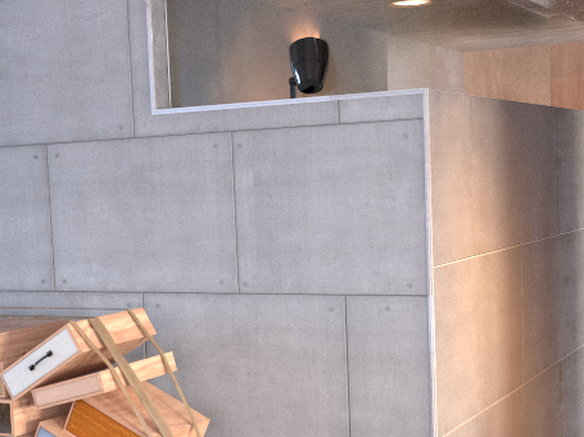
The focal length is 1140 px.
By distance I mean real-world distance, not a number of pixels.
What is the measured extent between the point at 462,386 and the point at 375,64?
1406 mm

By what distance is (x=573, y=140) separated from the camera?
6.66 meters

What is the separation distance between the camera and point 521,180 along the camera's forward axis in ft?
18.7

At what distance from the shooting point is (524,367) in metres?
5.71

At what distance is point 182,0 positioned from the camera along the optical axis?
5068 mm

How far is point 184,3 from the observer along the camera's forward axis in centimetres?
507

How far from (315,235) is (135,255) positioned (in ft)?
2.97

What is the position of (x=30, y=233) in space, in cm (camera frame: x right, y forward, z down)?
(-125, 539, 7)

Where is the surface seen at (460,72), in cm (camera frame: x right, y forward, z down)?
(79, 547, -69)

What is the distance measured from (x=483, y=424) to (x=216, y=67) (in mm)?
1989

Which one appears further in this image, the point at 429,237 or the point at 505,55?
the point at 505,55

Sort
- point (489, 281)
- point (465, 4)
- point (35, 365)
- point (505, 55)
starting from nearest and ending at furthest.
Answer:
point (35, 365) < point (489, 281) < point (465, 4) < point (505, 55)

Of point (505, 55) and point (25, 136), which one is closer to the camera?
point (25, 136)

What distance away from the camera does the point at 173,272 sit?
5.04 meters

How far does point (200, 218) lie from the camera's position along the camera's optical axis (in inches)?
195

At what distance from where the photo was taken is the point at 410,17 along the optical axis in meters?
4.89

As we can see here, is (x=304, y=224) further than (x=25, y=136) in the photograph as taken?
No

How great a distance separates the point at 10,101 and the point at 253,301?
5.17 feet

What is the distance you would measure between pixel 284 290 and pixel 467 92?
4.87 feet

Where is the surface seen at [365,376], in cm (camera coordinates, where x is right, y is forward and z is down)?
(30, 464, 65)

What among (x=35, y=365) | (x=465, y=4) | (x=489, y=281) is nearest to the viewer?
(x=35, y=365)

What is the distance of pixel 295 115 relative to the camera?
4727 millimetres

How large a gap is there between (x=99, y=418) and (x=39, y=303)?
3.72ft
